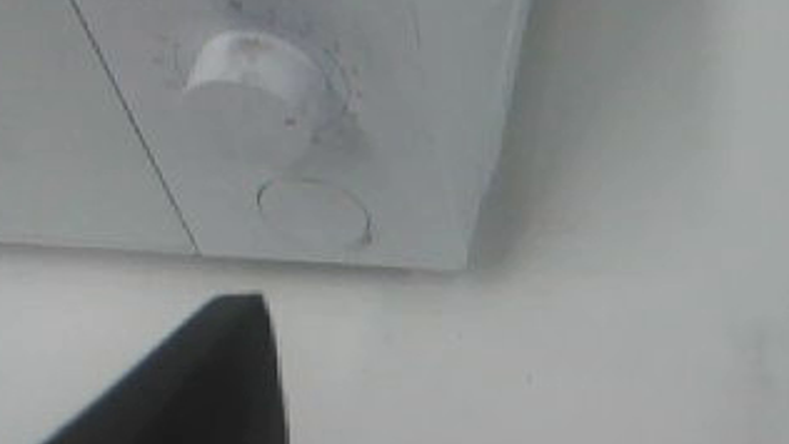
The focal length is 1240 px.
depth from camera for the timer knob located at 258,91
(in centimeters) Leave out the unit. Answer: 32.8
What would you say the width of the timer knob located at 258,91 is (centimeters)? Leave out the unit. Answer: 3.7
